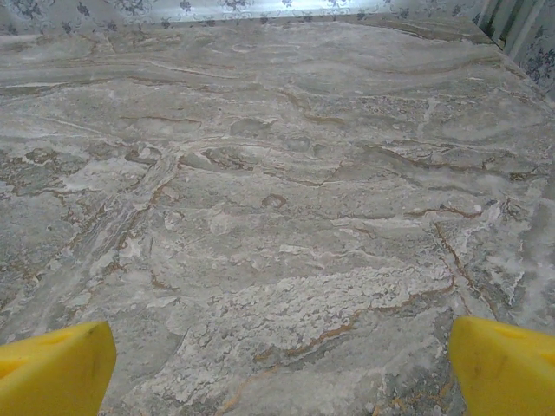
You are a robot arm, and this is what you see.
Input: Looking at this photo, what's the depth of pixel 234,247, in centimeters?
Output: The camera is separated from pixel 234,247 by 19 cm.
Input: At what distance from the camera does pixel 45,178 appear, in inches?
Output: From where the picture was taken, pixel 45,178 is about 9 in away.
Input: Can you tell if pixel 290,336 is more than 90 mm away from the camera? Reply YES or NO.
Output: YES.
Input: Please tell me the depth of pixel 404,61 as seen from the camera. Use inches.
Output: The estimated depth of pixel 404,61 from the camera is 13 in.
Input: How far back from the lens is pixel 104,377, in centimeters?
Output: The distance from the camera to pixel 104,377 is 9 cm.
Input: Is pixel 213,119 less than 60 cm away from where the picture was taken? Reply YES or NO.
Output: YES.
